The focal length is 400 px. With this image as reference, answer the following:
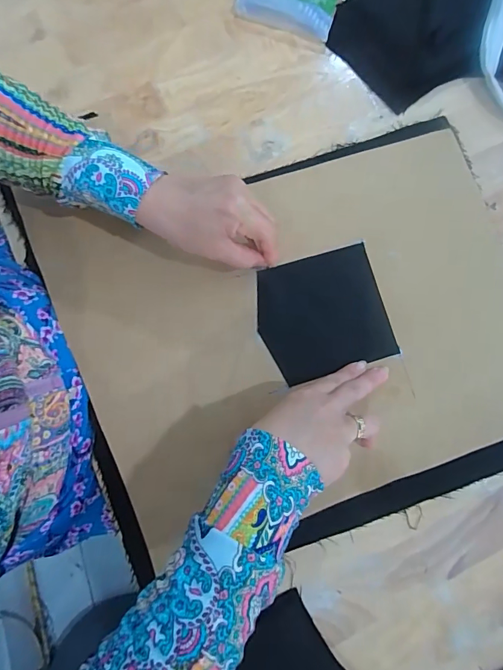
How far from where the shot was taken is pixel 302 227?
384 millimetres

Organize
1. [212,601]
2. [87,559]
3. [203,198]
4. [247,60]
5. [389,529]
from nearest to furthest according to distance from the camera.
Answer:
1. [212,601]
2. [203,198]
3. [389,529]
4. [247,60]
5. [87,559]

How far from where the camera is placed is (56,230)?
0.40m

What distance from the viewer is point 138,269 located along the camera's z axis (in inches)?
15.30

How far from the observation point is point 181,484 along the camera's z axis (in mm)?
369

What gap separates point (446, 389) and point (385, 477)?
0.10 metres

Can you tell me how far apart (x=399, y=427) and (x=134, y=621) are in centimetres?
24.3

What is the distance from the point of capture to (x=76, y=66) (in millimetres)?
449

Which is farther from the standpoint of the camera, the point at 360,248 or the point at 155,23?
the point at 155,23

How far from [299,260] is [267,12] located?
29.5 cm

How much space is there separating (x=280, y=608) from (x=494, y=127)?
27.52 inches

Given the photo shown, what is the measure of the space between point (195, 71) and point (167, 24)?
2.81 inches

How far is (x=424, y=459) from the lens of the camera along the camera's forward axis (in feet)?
1.15

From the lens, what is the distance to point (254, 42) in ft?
1.42

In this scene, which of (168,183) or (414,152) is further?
(414,152)

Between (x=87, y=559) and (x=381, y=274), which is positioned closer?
(x=381, y=274)

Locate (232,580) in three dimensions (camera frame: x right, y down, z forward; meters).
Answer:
(-0.008, 0.136, 0.237)

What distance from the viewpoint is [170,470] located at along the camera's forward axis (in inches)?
14.66

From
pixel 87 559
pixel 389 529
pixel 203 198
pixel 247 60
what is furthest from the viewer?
pixel 87 559

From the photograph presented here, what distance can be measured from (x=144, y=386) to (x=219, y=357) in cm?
7.2

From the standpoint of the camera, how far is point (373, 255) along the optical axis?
1.247ft

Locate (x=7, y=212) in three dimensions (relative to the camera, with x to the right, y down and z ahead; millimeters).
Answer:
(-250, -130, 433)

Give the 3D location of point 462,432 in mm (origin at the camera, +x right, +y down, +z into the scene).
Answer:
(195, 87, 350)
